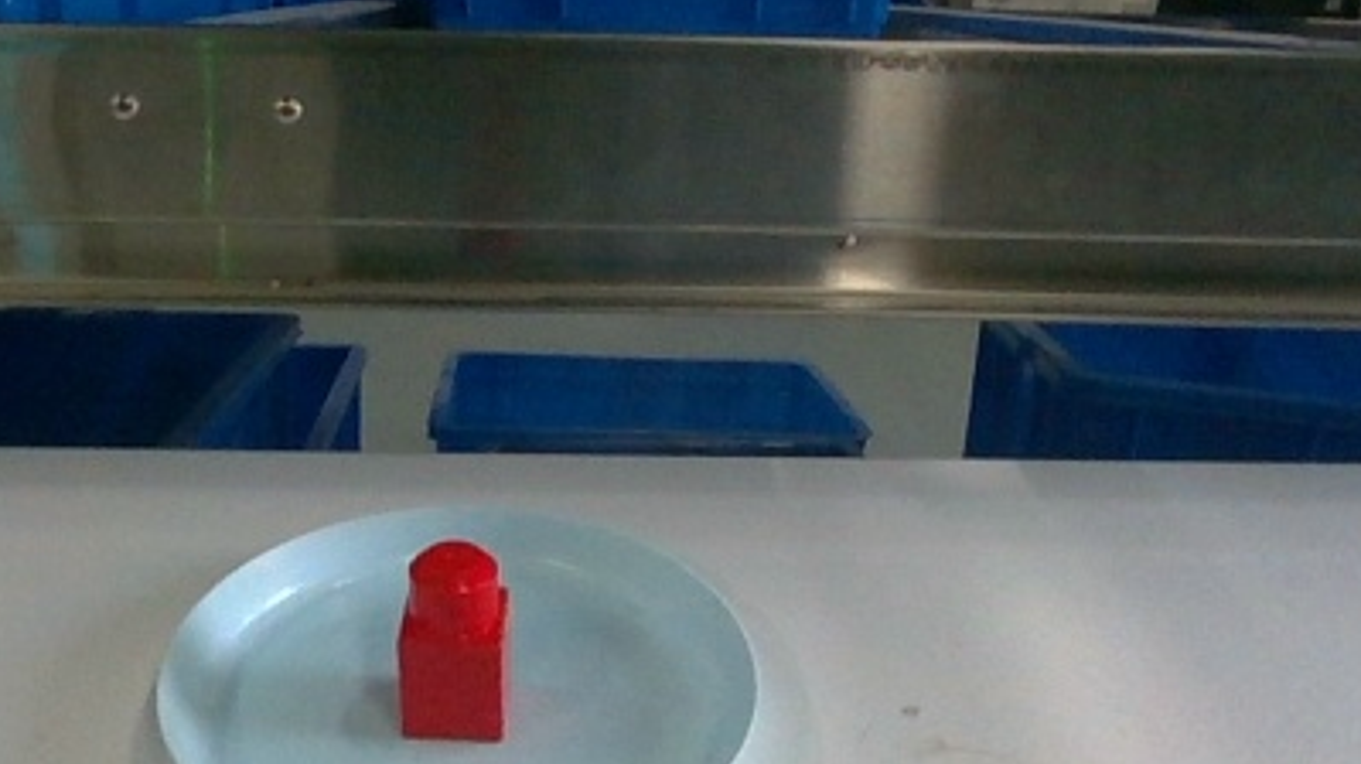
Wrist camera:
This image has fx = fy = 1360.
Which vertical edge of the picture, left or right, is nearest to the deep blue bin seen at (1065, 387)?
Right.

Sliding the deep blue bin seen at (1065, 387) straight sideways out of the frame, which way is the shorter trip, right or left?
Right.

